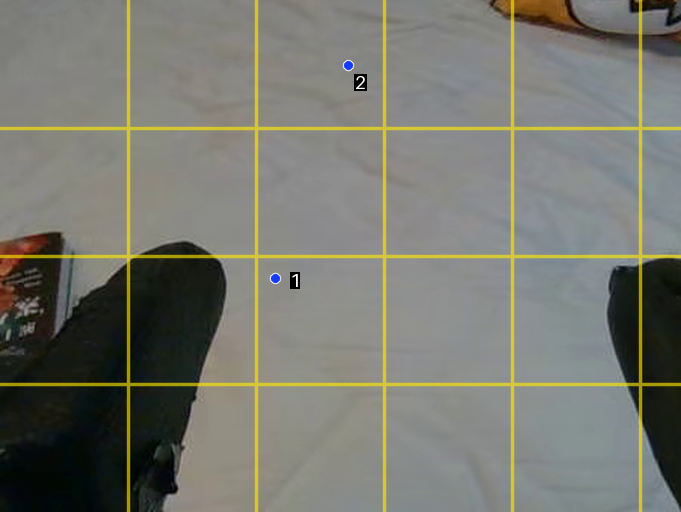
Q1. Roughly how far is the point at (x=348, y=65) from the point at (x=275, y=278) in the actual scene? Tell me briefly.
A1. roughly 13in

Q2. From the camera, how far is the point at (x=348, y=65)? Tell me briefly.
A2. 26in.

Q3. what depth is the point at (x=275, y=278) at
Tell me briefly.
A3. 17in from the camera.

